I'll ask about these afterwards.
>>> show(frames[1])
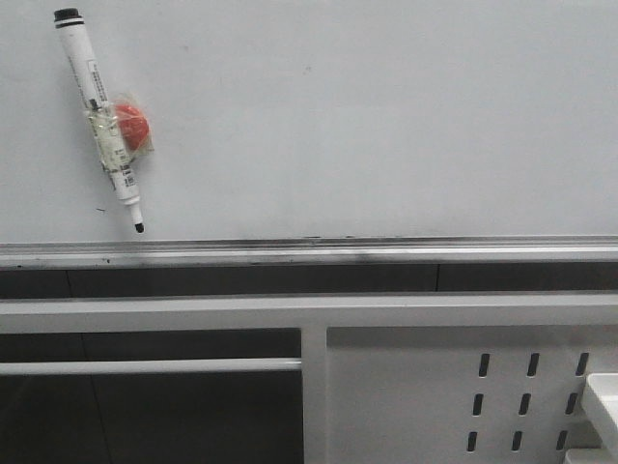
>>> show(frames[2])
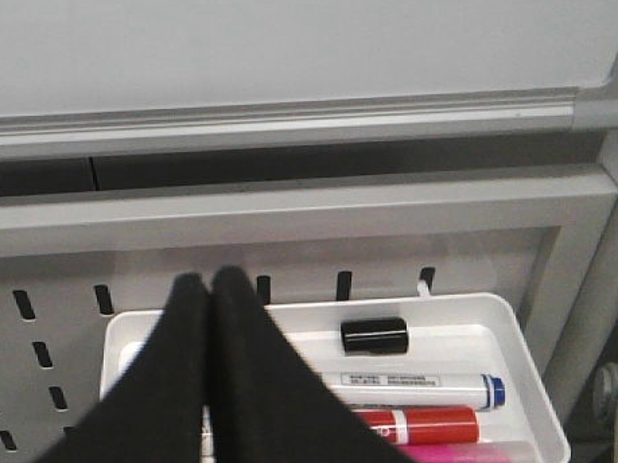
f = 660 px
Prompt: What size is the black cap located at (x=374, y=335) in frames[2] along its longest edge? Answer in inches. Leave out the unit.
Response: 1.3

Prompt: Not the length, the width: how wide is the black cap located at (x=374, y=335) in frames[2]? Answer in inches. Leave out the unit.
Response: 0.7

